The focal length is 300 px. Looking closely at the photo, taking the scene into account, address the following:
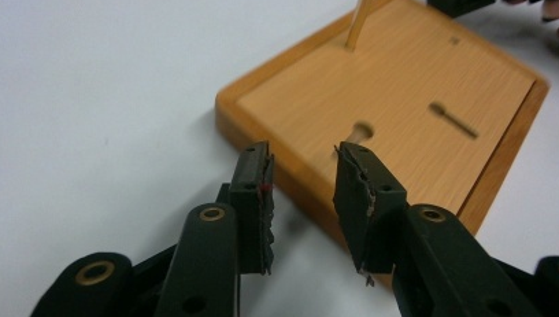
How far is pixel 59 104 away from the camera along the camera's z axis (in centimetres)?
14.4

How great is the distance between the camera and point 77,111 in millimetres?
144

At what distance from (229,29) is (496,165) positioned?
0.554 feet

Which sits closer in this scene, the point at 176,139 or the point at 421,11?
the point at 176,139

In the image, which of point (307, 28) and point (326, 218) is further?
point (307, 28)

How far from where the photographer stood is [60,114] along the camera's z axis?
0.464 feet

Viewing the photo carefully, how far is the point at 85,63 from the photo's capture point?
0.522 feet

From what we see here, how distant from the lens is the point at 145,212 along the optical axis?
125mm

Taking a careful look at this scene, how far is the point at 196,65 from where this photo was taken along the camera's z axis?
171 millimetres

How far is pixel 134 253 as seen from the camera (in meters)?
0.116

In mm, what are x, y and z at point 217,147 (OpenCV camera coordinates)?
(-31, -5, 146)

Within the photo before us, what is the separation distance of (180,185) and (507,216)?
163 mm

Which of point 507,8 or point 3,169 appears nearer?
point 3,169

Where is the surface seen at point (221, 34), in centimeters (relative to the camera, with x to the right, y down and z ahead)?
(-3.7, -7.8, 18.6)

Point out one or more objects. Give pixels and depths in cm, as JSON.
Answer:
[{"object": "thin stick", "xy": [359, 19], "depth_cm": 16.1}]

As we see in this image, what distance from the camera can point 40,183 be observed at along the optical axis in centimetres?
12.4

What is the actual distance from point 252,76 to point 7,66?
0.127m

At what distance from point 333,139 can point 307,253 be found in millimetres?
52
